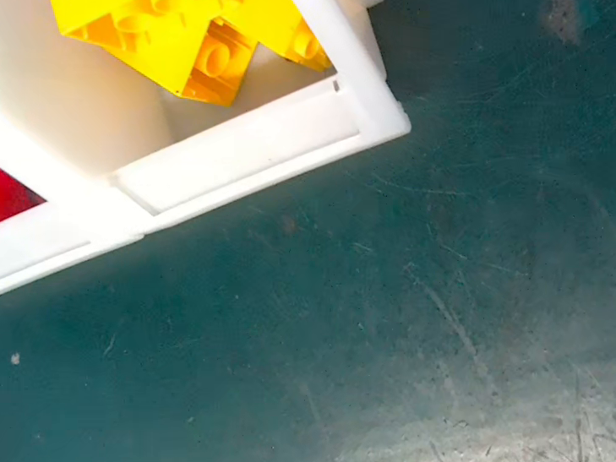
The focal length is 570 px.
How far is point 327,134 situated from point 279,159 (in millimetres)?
21

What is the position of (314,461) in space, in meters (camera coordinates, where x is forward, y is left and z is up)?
(0.255, -0.005, -0.095)

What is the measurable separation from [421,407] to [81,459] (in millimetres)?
179

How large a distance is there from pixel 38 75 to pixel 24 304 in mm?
135

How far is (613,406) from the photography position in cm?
19.3

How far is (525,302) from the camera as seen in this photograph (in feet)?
0.682

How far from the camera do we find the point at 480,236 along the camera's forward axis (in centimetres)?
21.5

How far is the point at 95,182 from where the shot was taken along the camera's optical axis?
0.232m

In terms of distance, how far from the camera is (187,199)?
0.235m

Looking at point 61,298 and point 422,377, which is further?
point 61,298

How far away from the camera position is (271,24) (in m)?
0.213

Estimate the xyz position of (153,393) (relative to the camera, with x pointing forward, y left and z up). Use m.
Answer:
(0.292, 0.068, -0.072)

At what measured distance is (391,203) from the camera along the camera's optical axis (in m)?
0.232

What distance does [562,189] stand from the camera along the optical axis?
199mm

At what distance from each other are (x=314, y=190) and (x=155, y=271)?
3.43 inches

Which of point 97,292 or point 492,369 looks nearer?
point 492,369

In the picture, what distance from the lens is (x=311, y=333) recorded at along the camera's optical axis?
252mm

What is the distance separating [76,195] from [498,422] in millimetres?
177

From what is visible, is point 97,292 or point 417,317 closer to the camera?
point 417,317

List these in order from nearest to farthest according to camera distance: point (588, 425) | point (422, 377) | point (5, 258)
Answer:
point (588, 425) < point (422, 377) < point (5, 258)

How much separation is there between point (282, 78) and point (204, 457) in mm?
165

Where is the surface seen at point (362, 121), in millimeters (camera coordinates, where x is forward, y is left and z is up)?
(195, -20, 35)

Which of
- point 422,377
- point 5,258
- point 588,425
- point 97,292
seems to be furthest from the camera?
point 97,292
